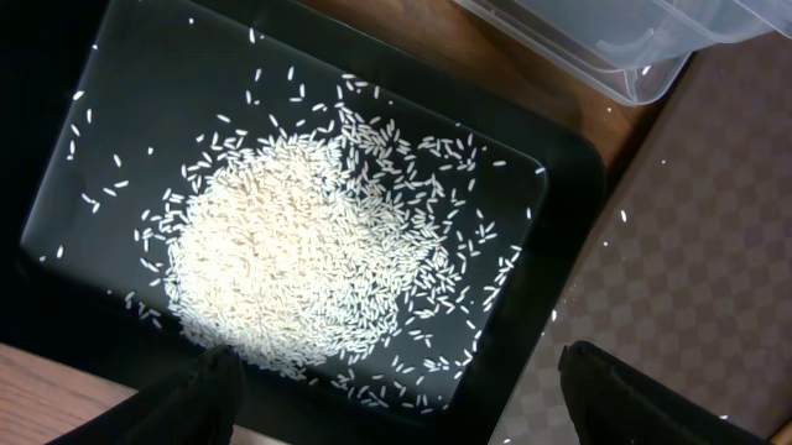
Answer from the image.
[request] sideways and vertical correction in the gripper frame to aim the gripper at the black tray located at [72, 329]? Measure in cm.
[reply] It's 16.3 centimetres to the left and 6.3 centimetres down.
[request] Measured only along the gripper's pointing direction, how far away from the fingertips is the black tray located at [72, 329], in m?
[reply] 0.084 metres ahead.
